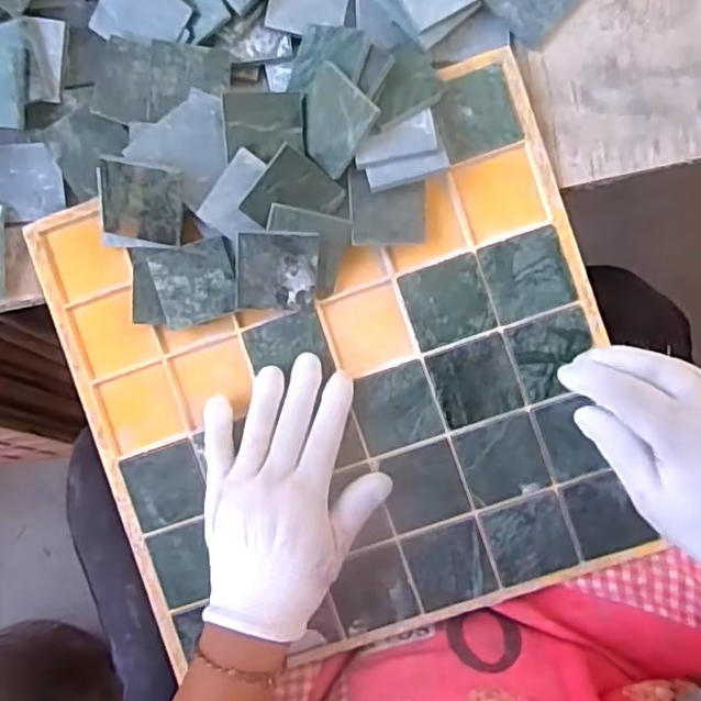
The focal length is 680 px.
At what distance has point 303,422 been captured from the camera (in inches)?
16.83

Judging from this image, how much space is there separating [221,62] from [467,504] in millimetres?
327

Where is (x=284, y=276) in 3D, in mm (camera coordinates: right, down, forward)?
(-41, -46, 424)

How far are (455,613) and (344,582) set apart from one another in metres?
0.07

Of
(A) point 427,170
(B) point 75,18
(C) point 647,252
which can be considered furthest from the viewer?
(C) point 647,252

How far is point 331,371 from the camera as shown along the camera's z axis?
43.5cm

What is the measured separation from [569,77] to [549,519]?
0.28 m

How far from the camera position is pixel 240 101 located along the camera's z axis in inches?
16.15

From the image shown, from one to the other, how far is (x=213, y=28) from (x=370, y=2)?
10.2 cm

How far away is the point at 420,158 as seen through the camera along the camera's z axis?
0.41 m

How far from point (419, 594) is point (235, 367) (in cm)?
18.8

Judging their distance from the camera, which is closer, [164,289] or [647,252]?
[164,289]

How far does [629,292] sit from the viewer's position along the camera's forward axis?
493mm

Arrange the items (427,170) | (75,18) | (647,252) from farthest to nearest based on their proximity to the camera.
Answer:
(647,252)
(75,18)
(427,170)

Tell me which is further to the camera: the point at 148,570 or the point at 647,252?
the point at 647,252

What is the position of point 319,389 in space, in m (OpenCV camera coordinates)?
(-0.020, 0.025, 0.432)

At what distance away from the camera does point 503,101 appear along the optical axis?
0.42 metres

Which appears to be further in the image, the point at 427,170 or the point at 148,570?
the point at 148,570

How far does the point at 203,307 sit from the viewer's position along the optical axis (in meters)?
0.44

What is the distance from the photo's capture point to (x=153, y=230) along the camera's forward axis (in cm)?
43.5

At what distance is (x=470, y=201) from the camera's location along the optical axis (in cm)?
43.5

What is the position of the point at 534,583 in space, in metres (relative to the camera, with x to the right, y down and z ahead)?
(0.117, 0.148, 0.432)

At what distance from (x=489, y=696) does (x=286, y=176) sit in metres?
0.33
